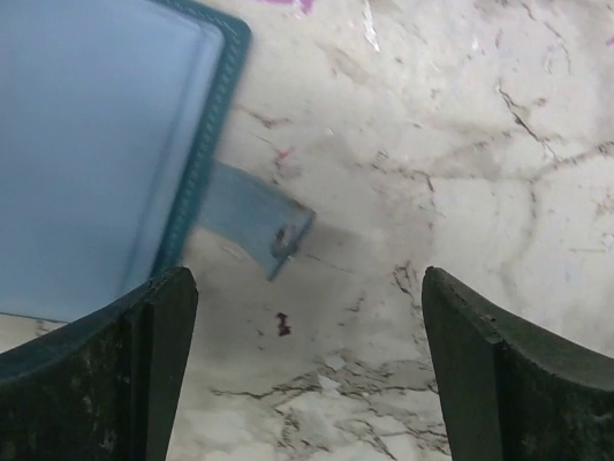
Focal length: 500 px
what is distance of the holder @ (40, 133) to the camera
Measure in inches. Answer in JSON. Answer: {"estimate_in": 5.7}
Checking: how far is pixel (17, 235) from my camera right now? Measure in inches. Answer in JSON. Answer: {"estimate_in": 6.0}
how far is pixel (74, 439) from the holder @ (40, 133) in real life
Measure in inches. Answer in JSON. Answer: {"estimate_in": 3.8}
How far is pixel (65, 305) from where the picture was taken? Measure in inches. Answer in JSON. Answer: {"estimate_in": 6.4}
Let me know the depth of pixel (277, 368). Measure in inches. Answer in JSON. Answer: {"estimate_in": 7.3}
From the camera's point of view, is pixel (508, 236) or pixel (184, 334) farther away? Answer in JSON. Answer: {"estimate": "pixel (508, 236)"}
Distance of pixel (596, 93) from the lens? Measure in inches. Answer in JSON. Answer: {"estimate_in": 6.8}
